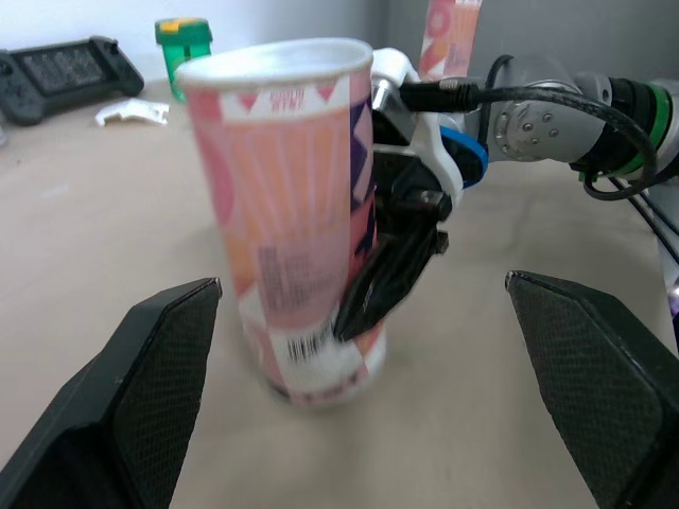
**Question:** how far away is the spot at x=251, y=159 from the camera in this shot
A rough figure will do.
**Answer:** 127 mm.

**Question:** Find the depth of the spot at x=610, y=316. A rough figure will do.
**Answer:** 70 mm.

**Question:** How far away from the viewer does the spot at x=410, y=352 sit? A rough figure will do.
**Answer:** 217 mm.

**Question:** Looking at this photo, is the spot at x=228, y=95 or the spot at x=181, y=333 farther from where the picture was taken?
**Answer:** The spot at x=228, y=95.

